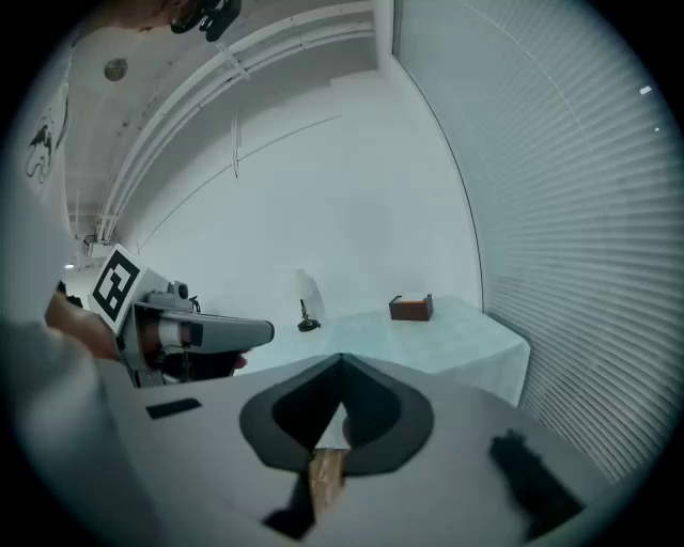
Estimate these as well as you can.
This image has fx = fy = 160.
(1) What's the distance between the spot at pixel x=280, y=329 and the spot at pixel x=364, y=199 (cm)? Reply in plain English.
Solution: The distance is about 102.3 cm.
(2) Hey, which is nearer the camera, the spot at pixel x=401, y=332 or the spot at pixel x=268, y=291? Reply in plain English.
Solution: Going with the spot at pixel x=401, y=332.
(3) Depth estimate for the spot at pixel x=280, y=329, please. Answer in cm. Reply in plain English.
Solution: It's 103.4 cm away.
